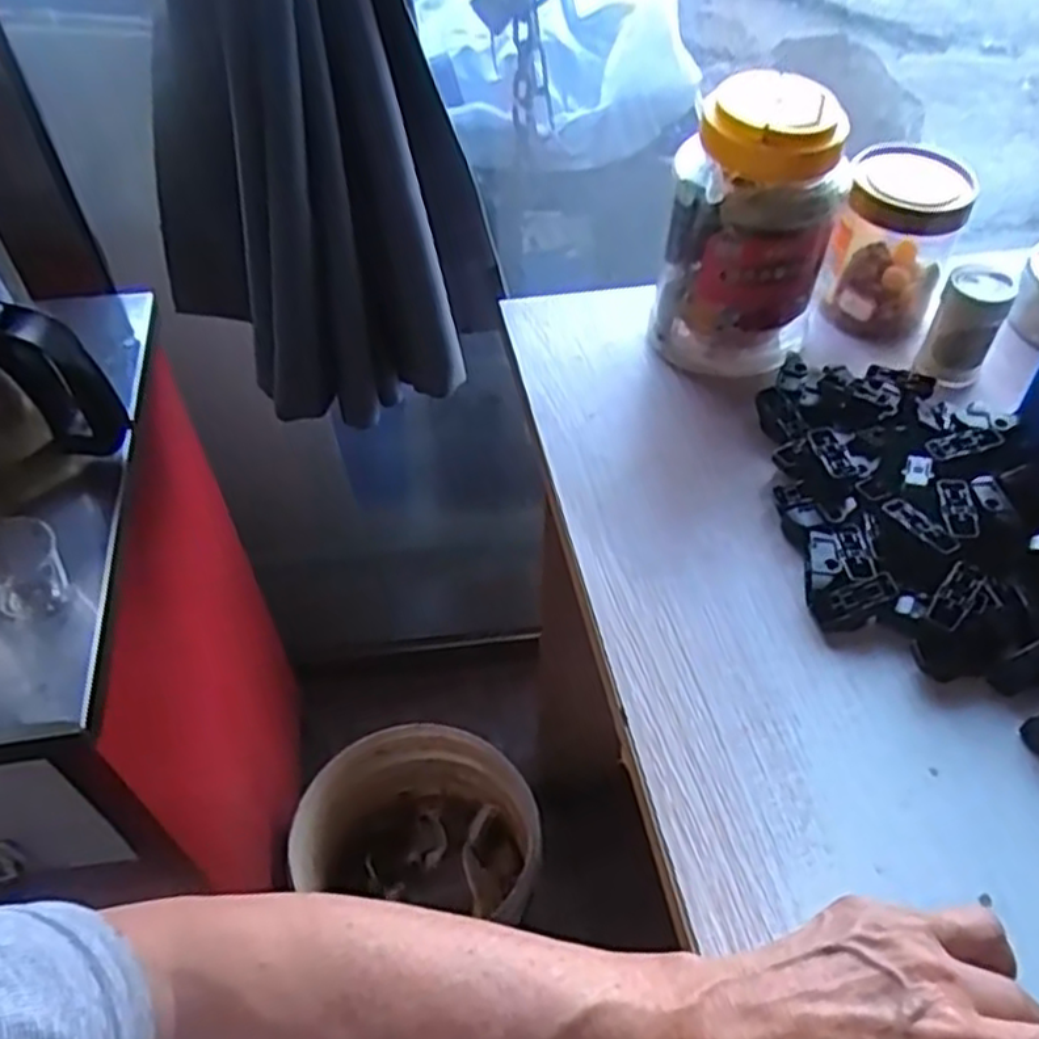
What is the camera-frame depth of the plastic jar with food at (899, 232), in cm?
64.5
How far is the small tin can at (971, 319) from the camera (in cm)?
60.9
